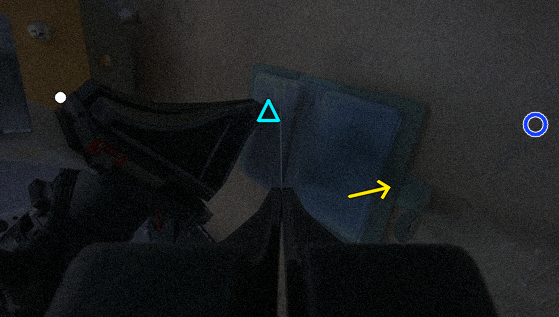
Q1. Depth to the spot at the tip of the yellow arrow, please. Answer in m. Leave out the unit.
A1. 0.174

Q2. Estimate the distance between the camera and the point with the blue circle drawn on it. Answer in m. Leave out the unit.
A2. 0.124

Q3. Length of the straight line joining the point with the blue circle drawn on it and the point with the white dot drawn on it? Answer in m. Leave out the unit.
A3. 0.427

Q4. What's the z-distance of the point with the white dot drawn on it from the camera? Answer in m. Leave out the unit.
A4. 0.328

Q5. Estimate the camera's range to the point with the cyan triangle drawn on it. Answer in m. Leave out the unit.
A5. 0.234

